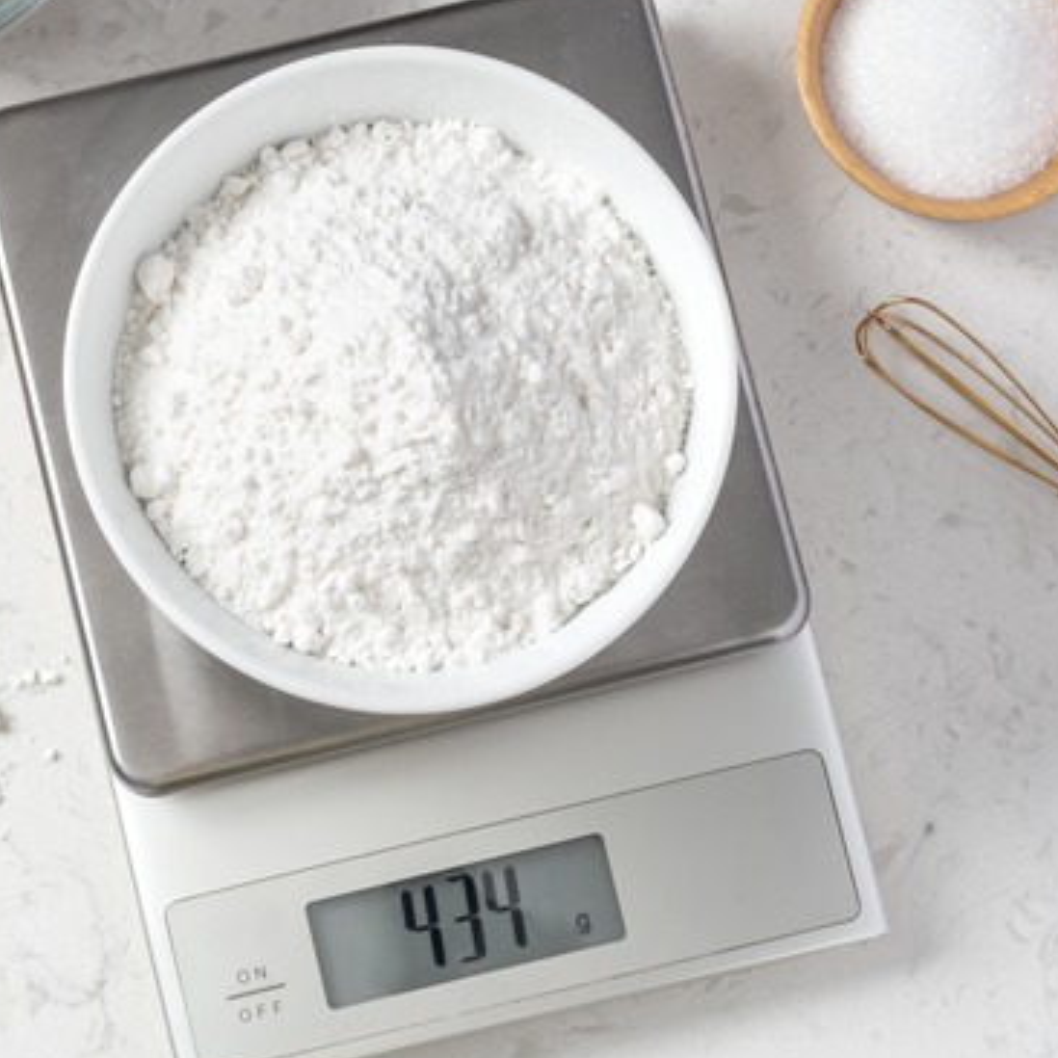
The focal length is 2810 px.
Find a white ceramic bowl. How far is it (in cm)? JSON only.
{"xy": [394, 99], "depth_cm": 60.7}
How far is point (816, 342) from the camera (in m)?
0.682
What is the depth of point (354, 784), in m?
0.644
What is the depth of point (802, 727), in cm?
64.7
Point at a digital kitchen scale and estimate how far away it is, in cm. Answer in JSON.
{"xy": [443, 805], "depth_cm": 64.5}
